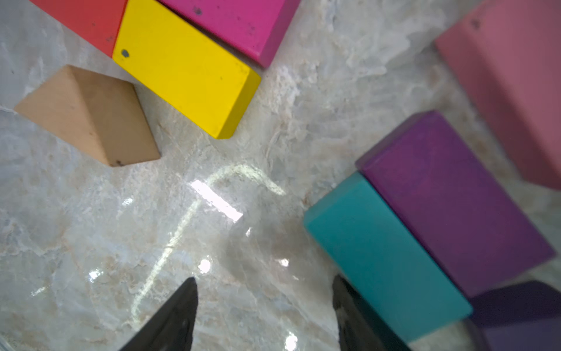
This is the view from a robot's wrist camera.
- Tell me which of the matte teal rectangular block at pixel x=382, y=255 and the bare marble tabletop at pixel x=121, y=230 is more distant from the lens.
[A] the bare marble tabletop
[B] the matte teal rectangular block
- [A]
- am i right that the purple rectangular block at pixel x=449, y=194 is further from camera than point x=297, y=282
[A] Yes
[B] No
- [B]
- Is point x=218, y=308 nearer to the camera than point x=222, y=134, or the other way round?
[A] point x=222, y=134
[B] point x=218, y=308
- [A]
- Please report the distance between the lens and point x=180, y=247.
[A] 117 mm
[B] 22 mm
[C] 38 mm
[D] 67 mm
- [A]
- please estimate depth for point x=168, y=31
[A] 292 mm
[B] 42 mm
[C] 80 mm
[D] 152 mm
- [C]
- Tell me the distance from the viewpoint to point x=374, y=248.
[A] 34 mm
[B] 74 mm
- [B]
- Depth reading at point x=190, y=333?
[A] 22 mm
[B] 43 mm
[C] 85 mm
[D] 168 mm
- [C]
